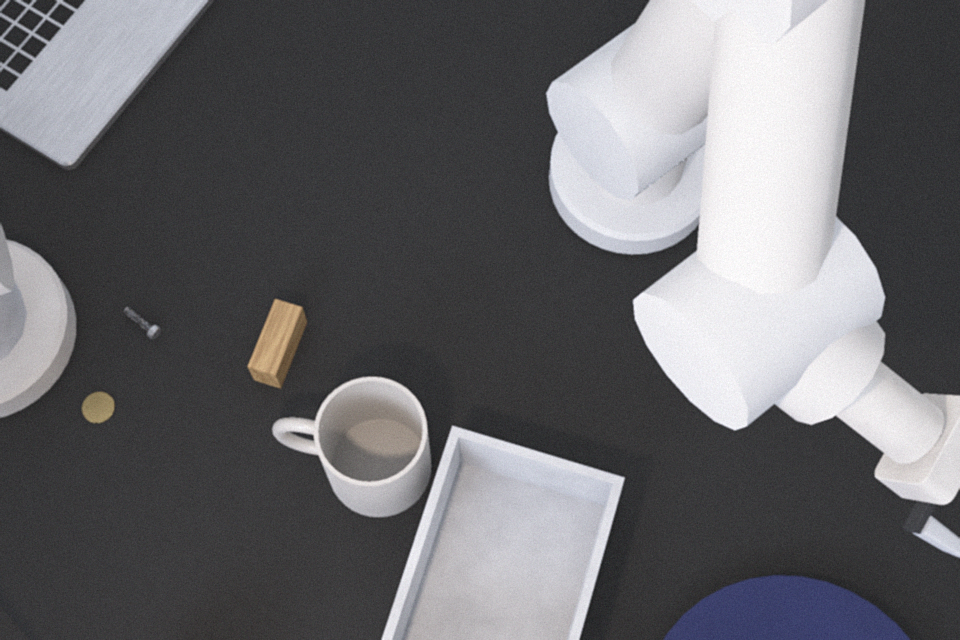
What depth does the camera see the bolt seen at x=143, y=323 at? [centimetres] 110.9
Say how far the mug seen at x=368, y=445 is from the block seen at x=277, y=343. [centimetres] 10.5
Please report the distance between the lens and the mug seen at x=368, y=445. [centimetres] 107.9
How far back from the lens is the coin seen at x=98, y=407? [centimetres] 109.2
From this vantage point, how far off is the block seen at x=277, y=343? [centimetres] 107.7
